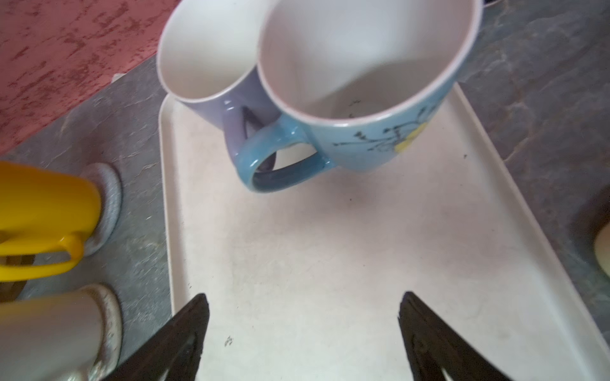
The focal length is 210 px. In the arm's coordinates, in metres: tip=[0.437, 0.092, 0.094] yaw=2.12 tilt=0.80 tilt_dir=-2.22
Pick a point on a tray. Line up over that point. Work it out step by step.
Tray: pixel (303, 261)
Going straight down, the gripper lands at: (333, 281)
Gap right in the picture: about -0.024 m
Gap up in the picture: about 0.013 m
Picture right, in the arm's axes = (cos(yaw), sin(yaw)) = (cos(2.12), sin(2.12)) = (-0.522, 0.853)
Picture up, in the arm's axes = (-sin(yaw), cos(yaw)) = (-0.853, -0.522)
Move = gap right * picture right + gap up * picture up = -0.024 * (-0.522, 0.853) + 0.013 * (-0.853, -0.522) = (0.001, -0.027) m
New position = tip + move = (0.437, 0.092) + (0.001, -0.027) = (0.438, 0.065) m
Distance to move = sqrt(0.001^2 + (-0.027)^2) = 0.027 m
Already lined up (within 0.02 m)? 0.027 >= 0.02, so no
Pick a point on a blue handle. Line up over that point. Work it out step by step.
Blue handle: pixel (282, 134)
Going straight down, the gripper lands at: (333, 281)
Gap right in the picture: about -0.003 m
Gap up in the picture: about 0.072 m
Picture right, in the arm's axes = (cos(yaw), sin(yaw)) = (cos(2.12), sin(2.12)) = (-0.522, 0.853)
Picture up, in the arm's axes = (-sin(yaw), cos(yaw)) = (-0.853, -0.522)
Move = gap right * picture right + gap up * picture up = -0.003 * (-0.522, 0.853) + 0.072 * (-0.853, -0.522) = (-0.060, -0.040) m
New position = tip + move = (0.437, 0.092) + (-0.060, -0.040) = (0.377, 0.052) m
Distance to move = sqrt((-0.060)^2 + (-0.040)^2) = 0.072 m
Already lined up (within 0.02 m)? 0.072 >= 0.02, so no
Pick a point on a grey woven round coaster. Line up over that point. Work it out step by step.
Grey woven round coaster: pixel (100, 173)
Going straight down, the gripper lands at: (333, 281)
Gap right in the picture: about -0.286 m
Gap up in the picture: about 0.108 m
Picture right, in the arm's axes = (cos(yaw), sin(yaw)) = (cos(2.12), sin(2.12)) = (-0.522, 0.853)
Picture up, in the arm's axes = (-sin(yaw), cos(yaw)) = (-0.853, -0.522)
Move = gap right * picture right + gap up * picture up = -0.286 * (-0.522, 0.853) + 0.108 * (-0.853, -0.522) = (0.057, -0.300) m
New position = tip + move = (0.437, 0.092) + (0.057, -0.300) = (0.494, -0.208) m
Distance to move = sqrt(0.057^2 + (-0.300)^2) = 0.305 m
Already lined up (within 0.02 m)? 0.305 >= 0.02, so no
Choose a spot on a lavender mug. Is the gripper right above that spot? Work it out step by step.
Lavender mug: pixel (206, 53)
Going straight down, the gripper lands at: (333, 281)
Gap right in the picture: about -0.075 m
Gap up in the picture: about 0.157 m
Picture right, in the arm's axes = (cos(yaw), sin(yaw)) = (cos(2.12), sin(2.12)) = (-0.522, 0.853)
Picture up, in the arm's axes = (-sin(yaw), cos(yaw)) = (-0.853, -0.522)
Move = gap right * picture right + gap up * picture up = -0.075 * (-0.522, 0.853) + 0.157 * (-0.853, -0.522) = (-0.095, -0.146) m
New position = tip + move = (0.437, 0.092) + (-0.095, -0.146) = (0.342, -0.054) m
Distance to move = sqrt((-0.095)^2 + (-0.146)^2) = 0.174 m
Lined up (within 0.02 m)? 0.174 >= 0.02, so no
